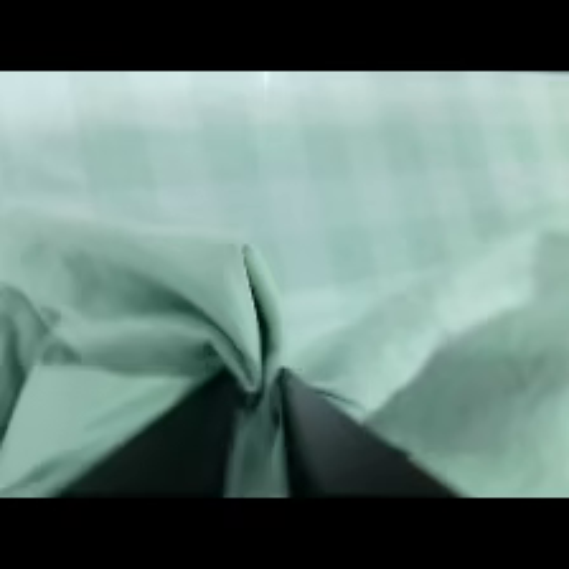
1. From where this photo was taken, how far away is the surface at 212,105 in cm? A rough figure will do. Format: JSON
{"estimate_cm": 39}
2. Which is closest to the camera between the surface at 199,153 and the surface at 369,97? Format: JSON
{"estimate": "surface at 199,153"}
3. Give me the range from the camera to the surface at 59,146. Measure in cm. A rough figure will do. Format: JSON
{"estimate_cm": 34}
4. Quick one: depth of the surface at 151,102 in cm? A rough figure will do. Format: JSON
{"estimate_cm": 37}
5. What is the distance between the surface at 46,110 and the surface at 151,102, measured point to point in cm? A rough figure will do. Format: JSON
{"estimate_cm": 6}
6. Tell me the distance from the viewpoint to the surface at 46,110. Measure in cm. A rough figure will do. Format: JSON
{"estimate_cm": 34}
